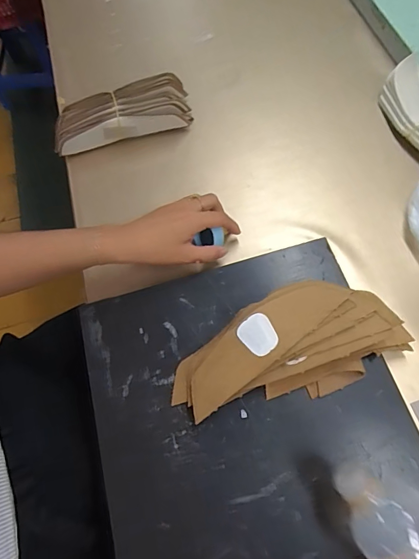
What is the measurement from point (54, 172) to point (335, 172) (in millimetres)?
1206

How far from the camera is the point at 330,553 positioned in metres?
0.352

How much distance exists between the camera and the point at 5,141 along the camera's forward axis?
5.138 ft

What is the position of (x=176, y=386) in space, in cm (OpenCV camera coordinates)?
(-3.5, 10.9, 40.4)

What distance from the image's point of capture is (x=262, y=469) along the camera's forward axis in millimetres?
378

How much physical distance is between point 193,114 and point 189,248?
25.3 centimetres

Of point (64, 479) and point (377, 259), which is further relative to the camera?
point (377, 259)

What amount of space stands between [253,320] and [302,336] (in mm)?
50

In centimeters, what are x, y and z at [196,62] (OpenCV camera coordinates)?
(-2.1, -35.4, 60.3)

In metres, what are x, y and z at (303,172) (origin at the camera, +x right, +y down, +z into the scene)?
(0.131, -0.151, 0.529)

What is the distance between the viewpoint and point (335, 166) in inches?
21.27

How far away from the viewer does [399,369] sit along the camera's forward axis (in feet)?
1.385

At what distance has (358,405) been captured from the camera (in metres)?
0.395

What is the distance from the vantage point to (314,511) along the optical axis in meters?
0.364

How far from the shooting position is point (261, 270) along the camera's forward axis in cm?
45.0

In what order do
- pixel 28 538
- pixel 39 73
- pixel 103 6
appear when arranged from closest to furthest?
pixel 28 538 < pixel 103 6 < pixel 39 73

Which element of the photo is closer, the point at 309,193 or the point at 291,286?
the point at 291,286

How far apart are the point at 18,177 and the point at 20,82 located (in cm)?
36.9

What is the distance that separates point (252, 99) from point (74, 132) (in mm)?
273

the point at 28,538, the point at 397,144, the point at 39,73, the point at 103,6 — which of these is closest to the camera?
the point at 28,538

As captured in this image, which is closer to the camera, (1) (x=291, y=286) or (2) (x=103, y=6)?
(1) (x=291, y=286)

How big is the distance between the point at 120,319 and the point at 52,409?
14.3 centimetres

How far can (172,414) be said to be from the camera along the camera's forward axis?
398 mm
